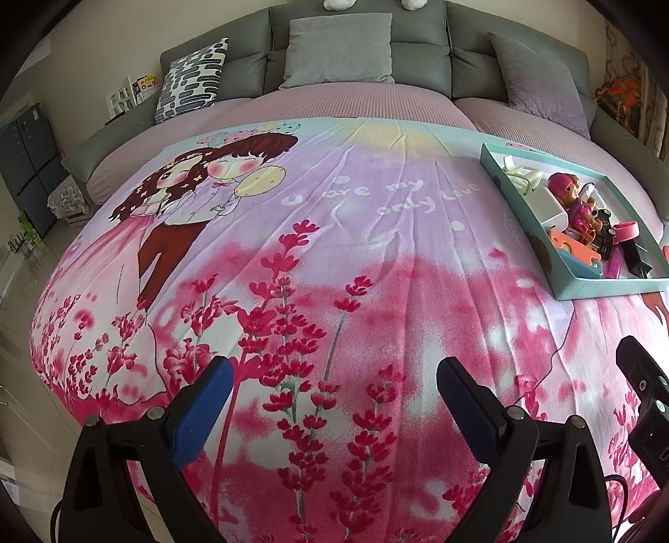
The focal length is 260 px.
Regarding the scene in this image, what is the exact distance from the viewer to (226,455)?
10.5 cm

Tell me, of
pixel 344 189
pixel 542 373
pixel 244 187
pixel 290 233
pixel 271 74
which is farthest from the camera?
pixel 271 74

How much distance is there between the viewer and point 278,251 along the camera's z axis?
20.6 centimetres

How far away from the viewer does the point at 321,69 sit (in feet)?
2.275

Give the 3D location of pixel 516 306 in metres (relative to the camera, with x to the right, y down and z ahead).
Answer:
(0.132, 0.023, 0.151)

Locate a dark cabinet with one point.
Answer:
[25, 163]

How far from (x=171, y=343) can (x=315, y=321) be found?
4.27 inches

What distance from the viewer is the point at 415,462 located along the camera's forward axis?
0.097m

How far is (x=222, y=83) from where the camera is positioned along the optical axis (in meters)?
0.867

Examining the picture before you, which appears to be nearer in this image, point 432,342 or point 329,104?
point 432,342

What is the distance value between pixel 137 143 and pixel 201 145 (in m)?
0.705

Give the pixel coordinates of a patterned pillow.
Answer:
(193, 75)

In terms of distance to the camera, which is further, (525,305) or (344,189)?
(344,189)

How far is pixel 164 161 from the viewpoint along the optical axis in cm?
39.3

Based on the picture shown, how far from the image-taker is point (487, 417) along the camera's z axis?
6.1 centimetres

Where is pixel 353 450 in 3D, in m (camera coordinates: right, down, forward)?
(0.010, 0.089, 0.105)

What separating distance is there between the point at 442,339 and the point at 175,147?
2.044 feet

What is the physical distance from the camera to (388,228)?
0.706 feet

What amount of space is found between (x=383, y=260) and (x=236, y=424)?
0.150 m

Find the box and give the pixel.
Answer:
[606, 288]
